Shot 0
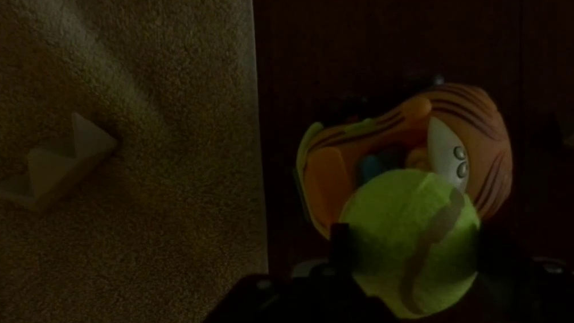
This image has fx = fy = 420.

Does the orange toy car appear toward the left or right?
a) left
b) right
b
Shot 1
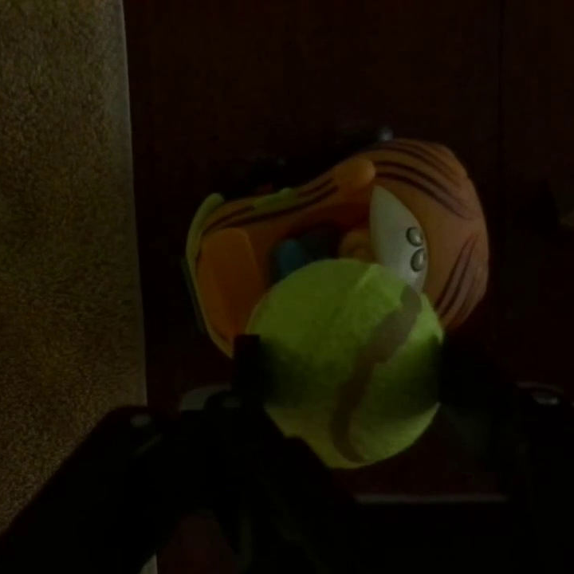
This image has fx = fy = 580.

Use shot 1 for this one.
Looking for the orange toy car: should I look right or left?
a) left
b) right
b
